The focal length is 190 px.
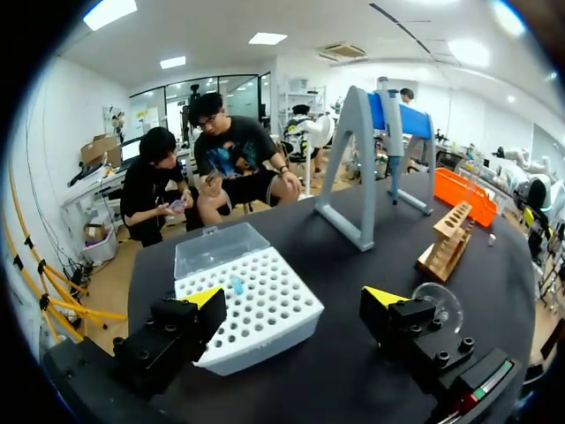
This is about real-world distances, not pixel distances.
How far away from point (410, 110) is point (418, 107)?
18.487 feet

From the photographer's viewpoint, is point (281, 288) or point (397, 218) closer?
point (281, 288)

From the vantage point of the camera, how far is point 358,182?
2556 mm

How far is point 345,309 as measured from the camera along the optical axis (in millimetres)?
223

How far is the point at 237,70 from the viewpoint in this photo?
401.0 cm

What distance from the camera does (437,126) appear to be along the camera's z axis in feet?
11.207

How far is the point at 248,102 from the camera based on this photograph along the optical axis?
4.810 meters

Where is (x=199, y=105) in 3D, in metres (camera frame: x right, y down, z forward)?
(-0.494, -0.617, 0.773)

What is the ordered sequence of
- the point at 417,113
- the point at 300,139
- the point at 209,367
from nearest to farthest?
the point at 209,367, the point at 417,113, the point at 300,139

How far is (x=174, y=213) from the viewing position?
0.872 metres

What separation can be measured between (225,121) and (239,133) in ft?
0.468

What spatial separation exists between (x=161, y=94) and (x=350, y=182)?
541.6 centimetres

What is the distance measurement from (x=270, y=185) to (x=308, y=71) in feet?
14.954

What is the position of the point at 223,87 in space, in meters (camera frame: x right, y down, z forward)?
(-1.982, -3.923, 4.189)

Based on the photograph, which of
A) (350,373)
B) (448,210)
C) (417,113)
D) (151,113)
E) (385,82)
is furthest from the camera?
(151,113)

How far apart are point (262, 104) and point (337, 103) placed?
11.031ft

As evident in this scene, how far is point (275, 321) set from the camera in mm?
148

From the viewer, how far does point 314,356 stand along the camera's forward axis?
0.558ft

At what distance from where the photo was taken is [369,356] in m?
0.163

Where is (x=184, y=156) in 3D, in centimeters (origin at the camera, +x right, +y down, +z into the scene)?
(-88.6, -53.1, 130.0)

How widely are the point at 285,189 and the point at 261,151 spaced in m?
0.317

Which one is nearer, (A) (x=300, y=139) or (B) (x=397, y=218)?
(B) (x=397, y=218)

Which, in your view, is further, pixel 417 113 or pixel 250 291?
pixel 417 113
